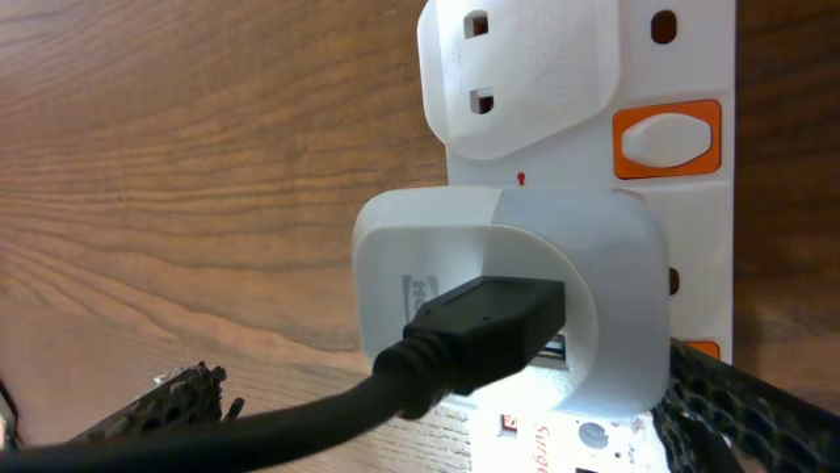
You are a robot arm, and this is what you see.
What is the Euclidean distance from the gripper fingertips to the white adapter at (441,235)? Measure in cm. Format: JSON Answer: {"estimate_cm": 3.7}
